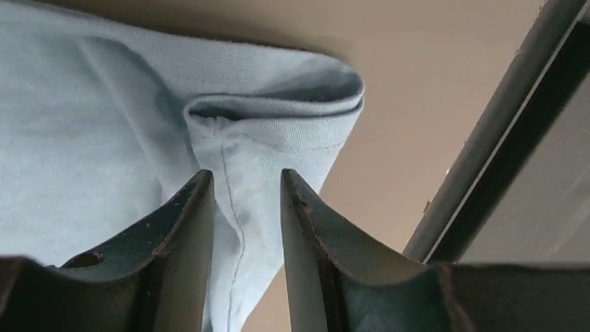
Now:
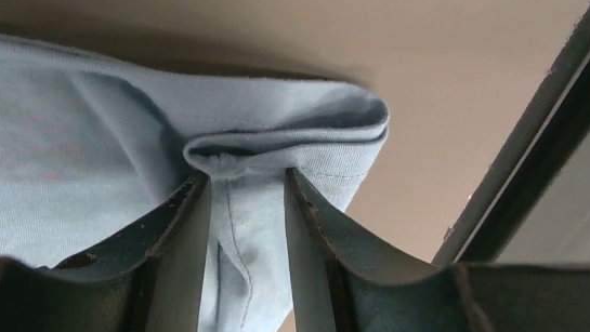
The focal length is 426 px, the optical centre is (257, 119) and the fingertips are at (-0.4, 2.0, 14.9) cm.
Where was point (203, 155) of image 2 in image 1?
[201, 116]
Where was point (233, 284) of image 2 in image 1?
[226, 242]
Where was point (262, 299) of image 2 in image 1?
[252, 257]
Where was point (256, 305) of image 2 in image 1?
[246, 263]
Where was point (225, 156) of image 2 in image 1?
[221, 118]
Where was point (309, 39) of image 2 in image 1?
[287, 12]
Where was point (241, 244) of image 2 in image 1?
[237, 207]
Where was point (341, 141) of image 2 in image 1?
[323, 113]
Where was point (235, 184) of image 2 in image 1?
[230, 150]
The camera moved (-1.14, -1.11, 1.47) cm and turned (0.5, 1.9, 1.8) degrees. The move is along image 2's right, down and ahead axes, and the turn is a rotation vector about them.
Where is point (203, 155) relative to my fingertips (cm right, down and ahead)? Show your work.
In image 1: (201, 116)
Lens distortion: small
With the camera's turn undone = (201, 116) rotated by (-0.5, -1.9, -1.8) degrees = (187, 122)
Shift in y = 122 − 155 = -33 px
Pixels from centre = 122 − 119 = 3 px
Depth = (focal length × move down − pixels from centre × move ahead) ÷ shift = (426 × (-1.11) − 3 × 1.47) ÷ (-33) = (-472.86 − 4.41) ÷ (-33) = -477.27 ÷ (-33) = 14.5 cm
Right of the camera = (x − centre x) × depth ÷ focal length = (203 − 257) × 14.5 ÷ 426 = -1.8 cm
Down from the camera = (y − centre y) × depth ÷ focal length = (155 − 119) × 14.5 ÷ 426 = 1.2 cm
Offset = (right, down, depth) − fingertips = (-1.8, 1.2, 14.5) − (-0.4, 2.0, 14.9) = (-1.4, -0.8, -0.4) cm
Is that point where the fingertips would close? yes
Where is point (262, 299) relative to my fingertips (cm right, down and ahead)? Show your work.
In image 1: (252, 257)
Lens distortion: small
With the camera's turn undone = (252, 257) rotated by (-0.5, -1.9, -1.8) degrees = (242, 262)
Shift in y = 262 − 299 = -37 px
Pixels from centre = 262 − 119 = 143 px
Depth = (focal length × move down − pixels from centre × move ahead) ÷ shift = (426 × (-1.11) − 143 × 1.47) ÷ (-37) = (-472.86 − 210.21) ÷ (-37) = -683.07 ÷ (-37) = 18.5 cm
Right of the camera = (x − centre x) × depth ÷ focal length = (262 − 257) × 18.5 ÷ 426 = 0.2 cm
Down from the camera = (y − centre y) × depth ÷ focal length = (299 − 119) × 18.5 ÷ 426 = 7.8 cm
Offset = (right, down, depth) − fingertips = (0.2, 7.8, 18.5) − (-0.4, 2.0, 14.9) = (0.6, 5.8, 3.6) cm
Is that point where the fingertips would close? no
